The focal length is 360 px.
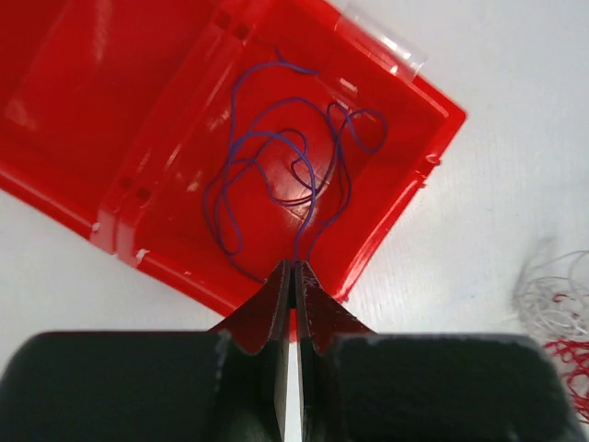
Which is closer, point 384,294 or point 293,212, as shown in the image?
point 293,212

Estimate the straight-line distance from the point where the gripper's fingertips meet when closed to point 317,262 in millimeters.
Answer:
74

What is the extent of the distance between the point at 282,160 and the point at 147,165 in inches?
3.88

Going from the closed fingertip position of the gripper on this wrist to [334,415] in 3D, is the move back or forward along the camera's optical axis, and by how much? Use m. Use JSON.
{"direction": "back", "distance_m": 0.113}

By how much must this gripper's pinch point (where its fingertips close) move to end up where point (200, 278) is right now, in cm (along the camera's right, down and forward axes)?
(-5.6, 1.4, 6.8)

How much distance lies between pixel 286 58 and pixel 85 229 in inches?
6.12

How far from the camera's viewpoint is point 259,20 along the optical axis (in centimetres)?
16.3

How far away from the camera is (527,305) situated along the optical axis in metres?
0.29

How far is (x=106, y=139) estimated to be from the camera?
237 mm

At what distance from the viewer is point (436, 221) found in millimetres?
270

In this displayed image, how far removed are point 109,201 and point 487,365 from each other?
7.06 inches

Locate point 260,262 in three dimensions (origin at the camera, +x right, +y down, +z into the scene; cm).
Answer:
(-2.6, 2.6, 25.9)

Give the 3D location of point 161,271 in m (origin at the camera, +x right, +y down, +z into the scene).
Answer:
(-0.080, 0.026, 0.212)

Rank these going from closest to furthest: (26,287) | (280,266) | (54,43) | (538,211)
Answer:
(280,266)
(54,43)
(26,287)
(538,211)

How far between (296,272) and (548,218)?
0.25 metres

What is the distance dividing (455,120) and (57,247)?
0.26m

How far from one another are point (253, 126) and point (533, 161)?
0.21 metres

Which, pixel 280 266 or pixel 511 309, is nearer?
pixel 280 266

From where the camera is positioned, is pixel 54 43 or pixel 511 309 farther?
pixel 511 309

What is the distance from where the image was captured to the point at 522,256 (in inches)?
11.10

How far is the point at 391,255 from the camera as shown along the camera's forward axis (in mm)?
272

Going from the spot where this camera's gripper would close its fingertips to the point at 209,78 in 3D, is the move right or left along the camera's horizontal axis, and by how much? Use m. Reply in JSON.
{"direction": "left", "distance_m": 0.039}

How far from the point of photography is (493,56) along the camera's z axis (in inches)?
9.94

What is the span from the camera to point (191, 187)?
0.24 metres

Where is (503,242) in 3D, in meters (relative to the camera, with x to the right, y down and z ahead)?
(0.161, 0.012, 0.278)

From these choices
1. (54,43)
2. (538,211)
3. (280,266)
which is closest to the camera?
(280,266)

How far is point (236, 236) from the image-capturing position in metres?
0.25
